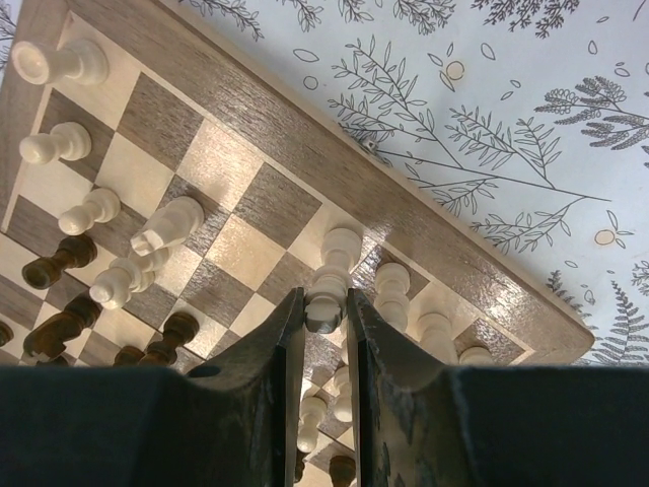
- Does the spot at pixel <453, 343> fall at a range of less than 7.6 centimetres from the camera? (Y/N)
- N
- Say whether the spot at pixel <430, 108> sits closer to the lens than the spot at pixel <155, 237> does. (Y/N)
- N
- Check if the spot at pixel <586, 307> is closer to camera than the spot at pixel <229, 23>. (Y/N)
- N
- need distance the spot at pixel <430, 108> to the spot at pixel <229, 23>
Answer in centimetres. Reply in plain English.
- Approximately 9.5 centimetres.
